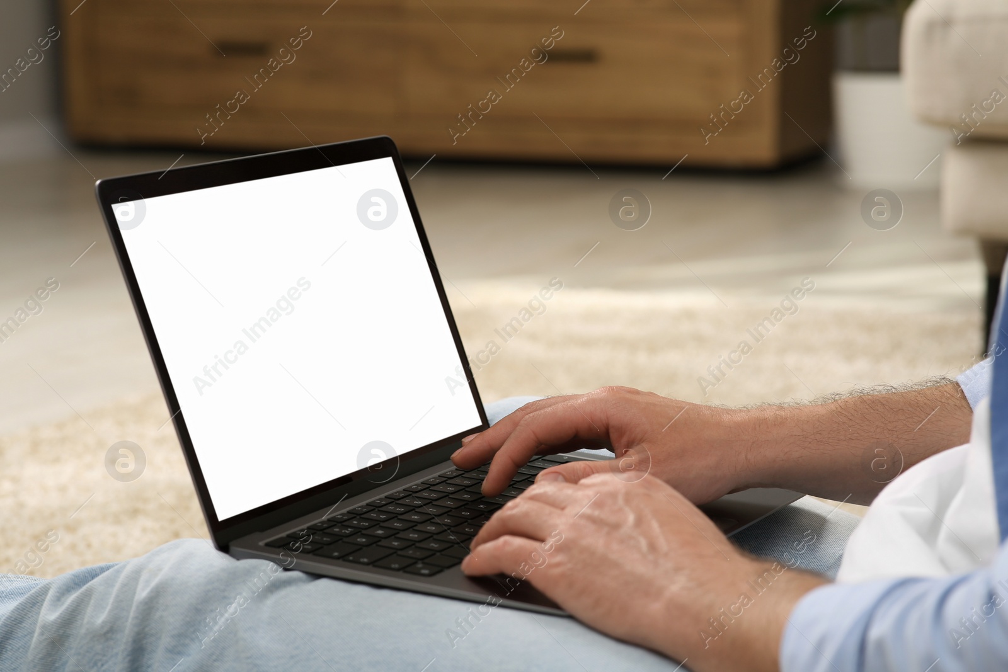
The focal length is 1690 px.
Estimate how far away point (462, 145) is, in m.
4.664
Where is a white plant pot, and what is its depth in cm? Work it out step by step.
Location: (883, 134)
Opposite edges: (839, 72), (922, 188)
Span in pixels = √((922 - 839)² + (188 - 72)²) = 143 px
Actual span ≈ 35.7 cm
Distance = focal length × actual span / span in pixels = 1690 × 35.7 / 143 = 421.9 cm
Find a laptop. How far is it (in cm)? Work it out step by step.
Location: (322, 369)
Opposite edges: (166, 172), (534, 611)
Span in pixels = √((534 - 166)² + (611 - 172)²) = 573 px
Actual span ≈ 35.9 cm
Distance = focal length × actual span / span in pixels = 1690 × 35.9 / 573 = 105.9 cm
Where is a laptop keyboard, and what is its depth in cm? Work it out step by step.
Location: (414, 521)
Opposite edges: (266, 545), (574, 458)
Span in pixels = √((574 - 266)² + (545 - 458)²) = 320 px
Actual span ≈ 18.9 cm
Distance = focal length × actual span / span in pixels = 1690 × 18.9 / 320 = 99.8 cm
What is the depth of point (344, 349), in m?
1.101
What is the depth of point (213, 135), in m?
4.909
